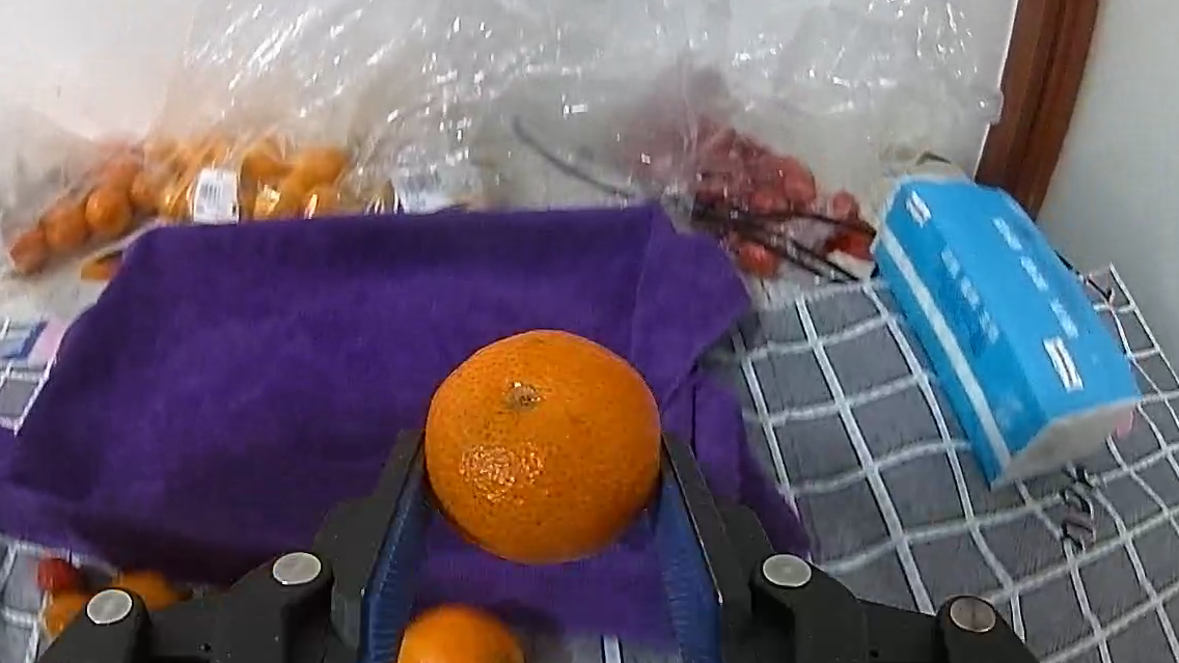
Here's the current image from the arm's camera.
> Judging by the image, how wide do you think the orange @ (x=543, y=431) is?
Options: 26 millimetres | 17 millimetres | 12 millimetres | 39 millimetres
39 millimetres
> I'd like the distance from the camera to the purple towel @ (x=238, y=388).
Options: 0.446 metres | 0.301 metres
0.301 metres
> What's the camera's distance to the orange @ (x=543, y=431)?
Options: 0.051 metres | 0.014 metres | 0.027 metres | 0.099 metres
0.099 metres
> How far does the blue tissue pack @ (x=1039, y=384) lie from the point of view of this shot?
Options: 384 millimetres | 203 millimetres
203 millimetres
